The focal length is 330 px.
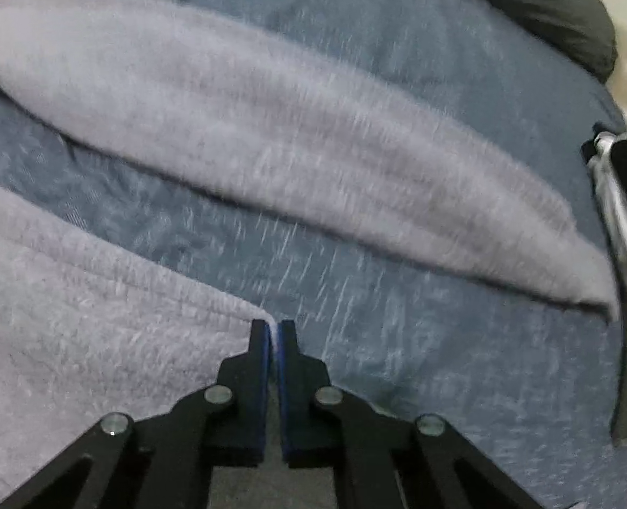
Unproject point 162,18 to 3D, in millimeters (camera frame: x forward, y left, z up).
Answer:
(203, 120, 200)

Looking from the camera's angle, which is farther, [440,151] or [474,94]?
[474,94]

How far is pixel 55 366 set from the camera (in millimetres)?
108

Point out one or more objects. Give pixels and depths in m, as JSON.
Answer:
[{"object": "grey cloth", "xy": [29, 307], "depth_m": 0.113}]

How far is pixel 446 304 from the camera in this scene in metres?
0.177

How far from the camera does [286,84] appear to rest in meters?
0.187

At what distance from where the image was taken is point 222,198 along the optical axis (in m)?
0.173

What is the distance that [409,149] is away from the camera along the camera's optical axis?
180 mm

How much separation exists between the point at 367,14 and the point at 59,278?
0.397 m

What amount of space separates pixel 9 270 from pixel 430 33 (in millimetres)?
480

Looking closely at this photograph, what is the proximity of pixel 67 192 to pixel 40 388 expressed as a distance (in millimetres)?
111

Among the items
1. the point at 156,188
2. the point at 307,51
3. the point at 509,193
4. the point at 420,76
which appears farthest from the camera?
the point at 420,76

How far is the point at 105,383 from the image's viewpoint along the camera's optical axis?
0.113m

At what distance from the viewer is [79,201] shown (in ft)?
0.488

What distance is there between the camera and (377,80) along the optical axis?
0.814ft

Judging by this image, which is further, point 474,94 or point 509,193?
point 474,94

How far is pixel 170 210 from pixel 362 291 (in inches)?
4.31

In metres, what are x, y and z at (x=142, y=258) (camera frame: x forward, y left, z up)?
(0.140, 0.080, -0.002)
